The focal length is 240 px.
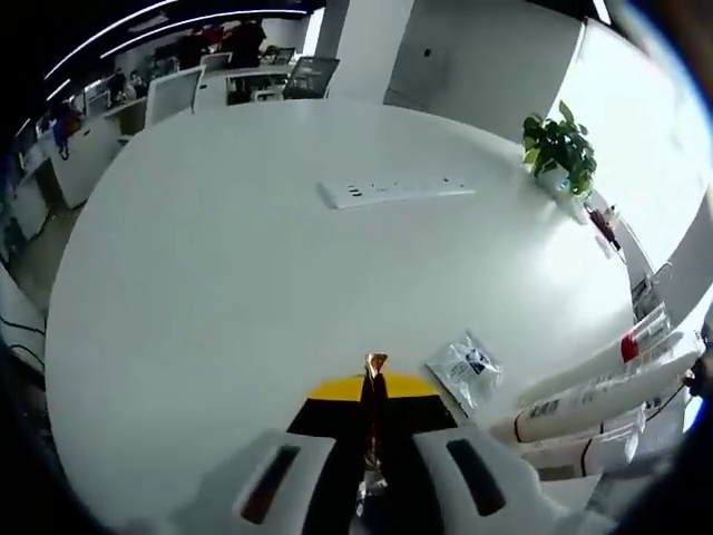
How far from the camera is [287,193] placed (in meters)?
0.276

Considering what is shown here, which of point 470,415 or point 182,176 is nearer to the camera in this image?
point 470,415

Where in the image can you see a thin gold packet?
(373,418)

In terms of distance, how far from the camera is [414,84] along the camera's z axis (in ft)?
7.830

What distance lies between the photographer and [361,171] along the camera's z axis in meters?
0.343

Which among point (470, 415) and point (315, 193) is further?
point (315, 193)

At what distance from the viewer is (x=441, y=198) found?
0.346 m

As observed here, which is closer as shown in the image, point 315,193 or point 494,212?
point 315,193

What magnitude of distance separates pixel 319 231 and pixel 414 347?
150 millimetres

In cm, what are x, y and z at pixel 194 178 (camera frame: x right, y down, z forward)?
(-24.4, -13.0, 26.3)

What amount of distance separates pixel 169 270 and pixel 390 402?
8.91 inches

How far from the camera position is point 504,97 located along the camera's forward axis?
1.591m

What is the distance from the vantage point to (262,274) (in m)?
0.198

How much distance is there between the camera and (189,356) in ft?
0.449

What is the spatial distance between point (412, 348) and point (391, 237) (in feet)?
0.415

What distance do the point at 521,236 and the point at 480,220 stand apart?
3.86 inches

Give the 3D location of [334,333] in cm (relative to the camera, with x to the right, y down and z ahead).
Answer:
(-2.0, 5.2, 17.9)

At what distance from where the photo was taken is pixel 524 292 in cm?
25.8
